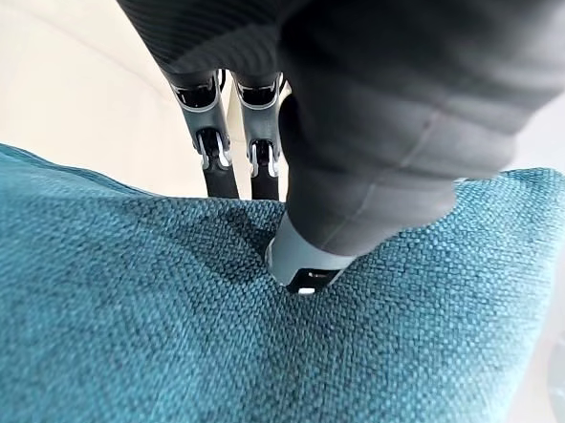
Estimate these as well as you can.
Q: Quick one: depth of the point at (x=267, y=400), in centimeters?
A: 9 centimeters
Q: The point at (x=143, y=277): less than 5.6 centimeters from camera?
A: No
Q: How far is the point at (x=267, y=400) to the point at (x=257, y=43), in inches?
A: 4 inches
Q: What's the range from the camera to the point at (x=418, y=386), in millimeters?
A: 86 millimeters
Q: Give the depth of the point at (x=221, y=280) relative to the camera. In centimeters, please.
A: 10 centimeters
